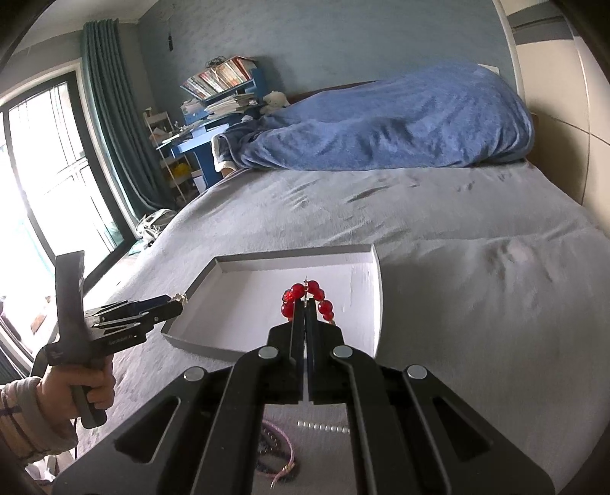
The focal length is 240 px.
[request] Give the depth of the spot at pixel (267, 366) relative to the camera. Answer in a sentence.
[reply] It's about 71 millimetres away.
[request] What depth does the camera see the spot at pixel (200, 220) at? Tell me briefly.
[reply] 702 millimetres from the camera.
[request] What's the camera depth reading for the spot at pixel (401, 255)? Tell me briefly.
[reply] Depth: 355 millimetres.
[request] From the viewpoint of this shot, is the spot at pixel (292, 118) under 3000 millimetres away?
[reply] Yes.
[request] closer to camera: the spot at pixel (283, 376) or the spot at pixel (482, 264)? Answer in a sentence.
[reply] The spot at pixel (283, 376) is nearer the lens.
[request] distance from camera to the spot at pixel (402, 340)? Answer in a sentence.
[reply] The camera is 234 millimetres from the spot at pixel (402, 340).
